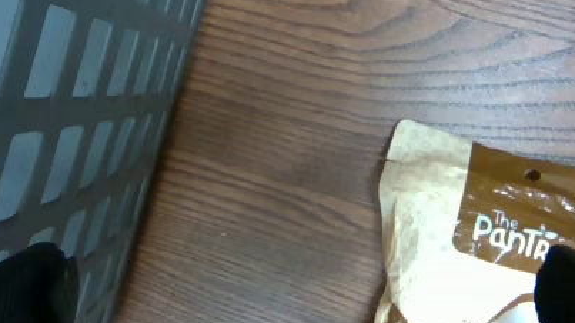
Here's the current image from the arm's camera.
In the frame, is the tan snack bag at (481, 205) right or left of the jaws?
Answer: right
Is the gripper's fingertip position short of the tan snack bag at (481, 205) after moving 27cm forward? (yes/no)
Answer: no
